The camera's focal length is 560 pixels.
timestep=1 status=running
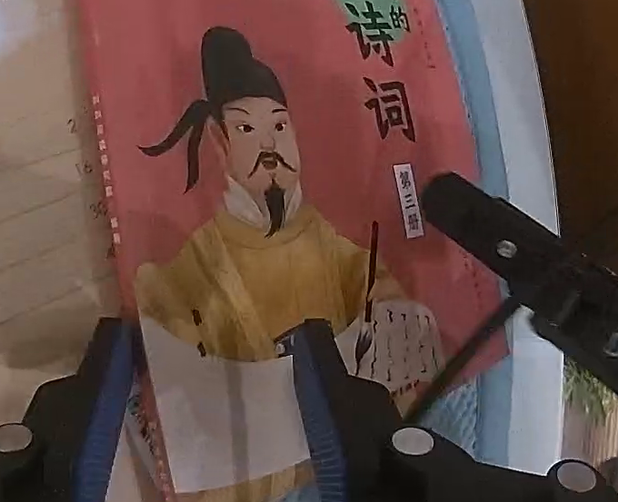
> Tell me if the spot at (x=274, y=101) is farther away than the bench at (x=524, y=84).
nope
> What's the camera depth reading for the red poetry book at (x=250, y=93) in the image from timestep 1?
15.9 cm
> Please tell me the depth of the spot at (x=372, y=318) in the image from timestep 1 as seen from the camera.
18.8 cm
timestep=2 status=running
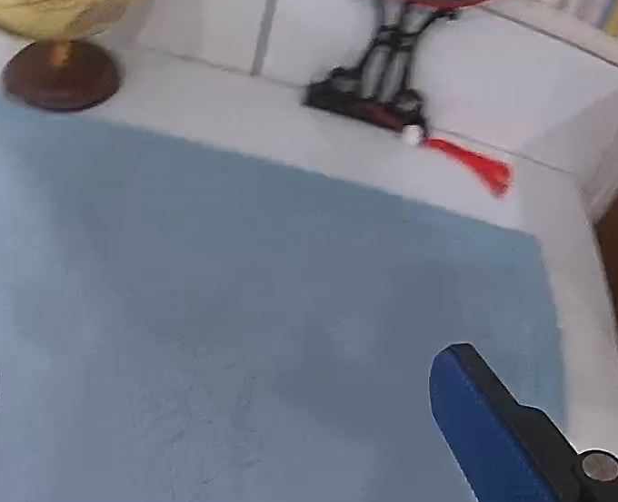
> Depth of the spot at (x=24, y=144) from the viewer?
46.8 cm
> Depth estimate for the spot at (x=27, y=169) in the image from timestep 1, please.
11.4 cm
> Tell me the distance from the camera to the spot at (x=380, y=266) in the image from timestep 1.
19.3 cm
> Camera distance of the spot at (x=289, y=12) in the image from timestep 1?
17.3 cm
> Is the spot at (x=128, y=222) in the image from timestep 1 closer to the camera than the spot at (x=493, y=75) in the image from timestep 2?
yep
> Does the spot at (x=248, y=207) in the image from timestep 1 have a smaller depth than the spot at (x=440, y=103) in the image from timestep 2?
yep
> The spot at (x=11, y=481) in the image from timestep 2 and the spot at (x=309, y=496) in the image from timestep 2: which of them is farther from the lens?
the spot at (x=309, y=496) in the image from timestep 2
